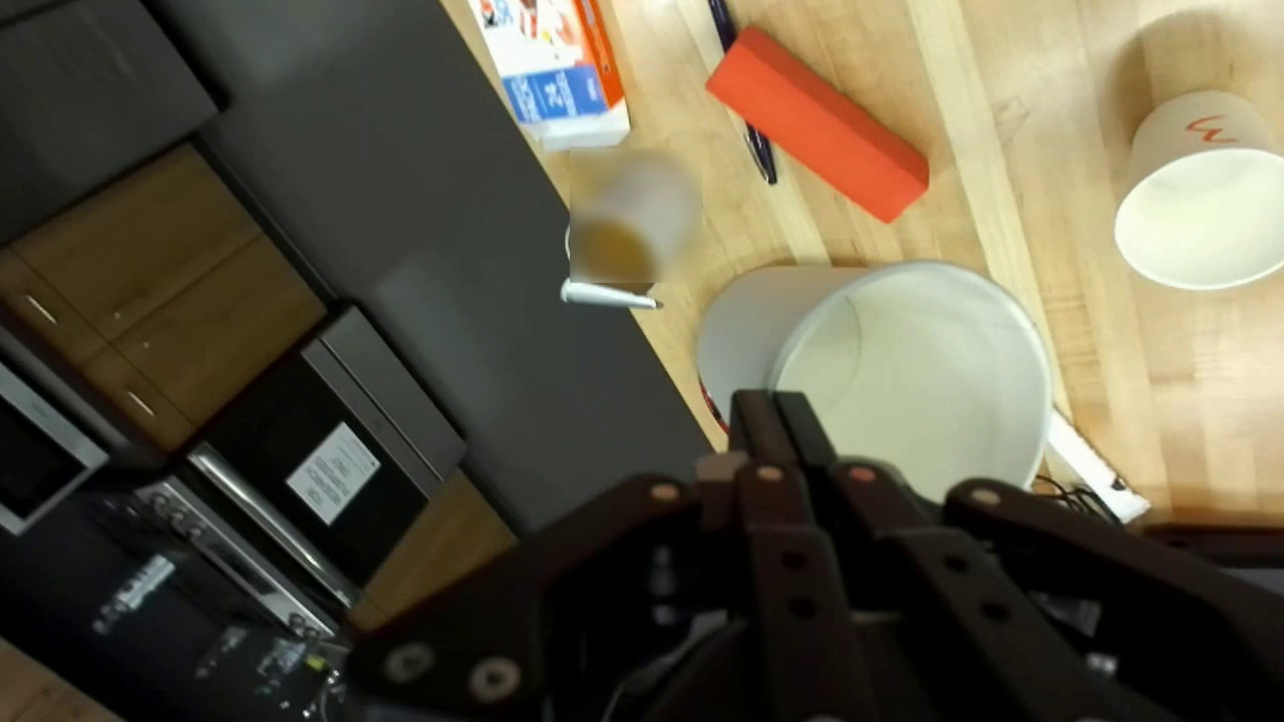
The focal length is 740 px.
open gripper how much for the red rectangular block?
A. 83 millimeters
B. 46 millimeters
B.

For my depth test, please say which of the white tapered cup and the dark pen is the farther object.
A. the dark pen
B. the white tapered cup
A.

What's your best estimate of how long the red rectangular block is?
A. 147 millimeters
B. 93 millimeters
A.

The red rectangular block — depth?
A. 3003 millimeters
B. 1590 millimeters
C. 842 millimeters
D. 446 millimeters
D.

